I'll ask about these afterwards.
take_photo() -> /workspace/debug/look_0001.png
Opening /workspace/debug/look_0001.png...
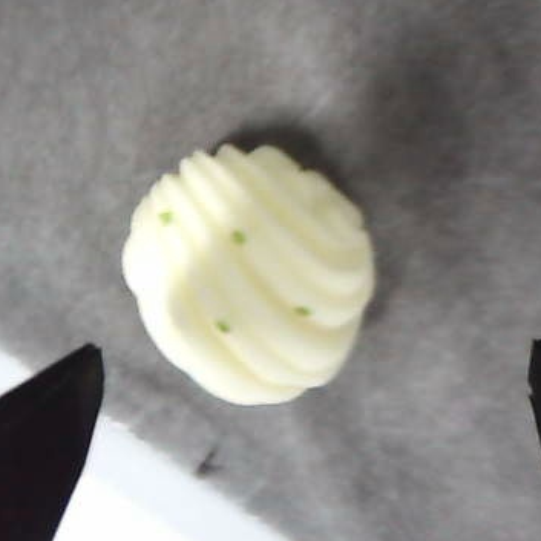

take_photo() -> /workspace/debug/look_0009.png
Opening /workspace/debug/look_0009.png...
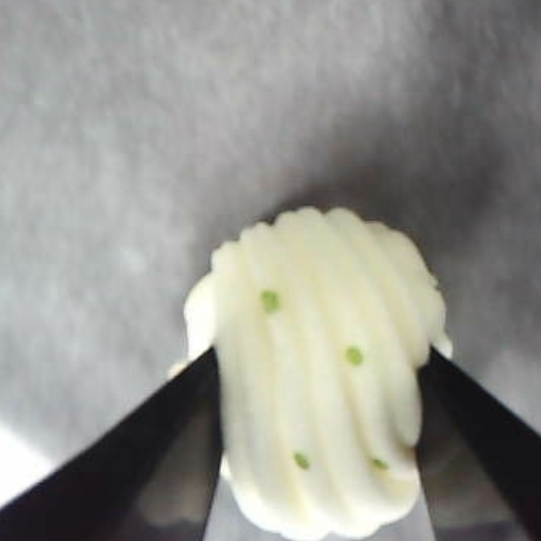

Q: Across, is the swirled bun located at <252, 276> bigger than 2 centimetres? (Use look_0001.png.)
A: Yes
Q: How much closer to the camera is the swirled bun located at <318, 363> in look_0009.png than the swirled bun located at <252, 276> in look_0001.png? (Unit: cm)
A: 3.0
